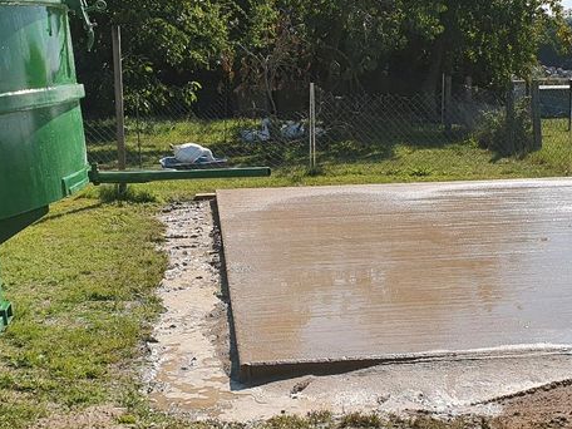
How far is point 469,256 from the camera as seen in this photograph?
6.79 metres

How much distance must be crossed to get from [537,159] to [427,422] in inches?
401

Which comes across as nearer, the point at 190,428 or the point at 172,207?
the point at 190,428

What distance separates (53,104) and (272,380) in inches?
83.5

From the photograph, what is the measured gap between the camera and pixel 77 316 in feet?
18.8

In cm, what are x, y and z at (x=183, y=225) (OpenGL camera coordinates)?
(-107, -10, -879)

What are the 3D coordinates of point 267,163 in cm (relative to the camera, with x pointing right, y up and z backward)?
(-29, 81, -1325)

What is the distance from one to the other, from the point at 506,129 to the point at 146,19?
6.68 metres

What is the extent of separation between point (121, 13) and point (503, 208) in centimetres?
846

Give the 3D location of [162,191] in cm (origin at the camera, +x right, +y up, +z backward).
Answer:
(-160, 31, -1087)

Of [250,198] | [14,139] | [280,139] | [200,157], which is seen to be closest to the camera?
[14,139]

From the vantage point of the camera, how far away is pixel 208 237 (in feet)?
26.7

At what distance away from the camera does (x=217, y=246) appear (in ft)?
25.4

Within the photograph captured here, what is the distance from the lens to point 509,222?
806 centimetres

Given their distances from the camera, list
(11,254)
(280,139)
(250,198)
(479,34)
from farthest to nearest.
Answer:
(479,34) → (280,139) → (250,198) → (11,254)

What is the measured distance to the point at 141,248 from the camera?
762 centimetres

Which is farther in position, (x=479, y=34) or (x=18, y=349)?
(x=479, y=34)

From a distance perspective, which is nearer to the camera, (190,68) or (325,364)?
(325,364)

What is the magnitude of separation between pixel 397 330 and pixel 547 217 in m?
3.71

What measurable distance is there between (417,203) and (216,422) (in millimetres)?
5462

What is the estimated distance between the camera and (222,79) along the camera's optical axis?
21811 mm

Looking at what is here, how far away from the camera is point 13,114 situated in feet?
9.42

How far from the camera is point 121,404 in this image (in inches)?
170
